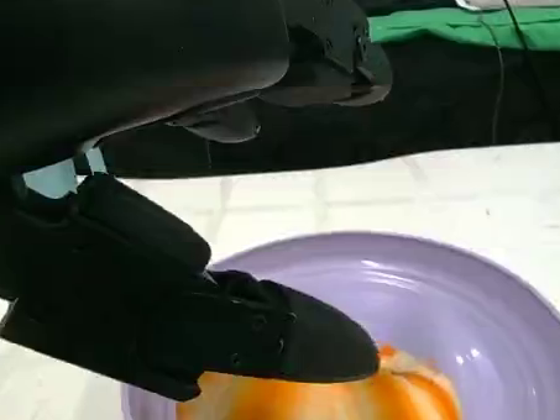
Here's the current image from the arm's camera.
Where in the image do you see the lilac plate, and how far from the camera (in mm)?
(490, 318), 242 millimetres
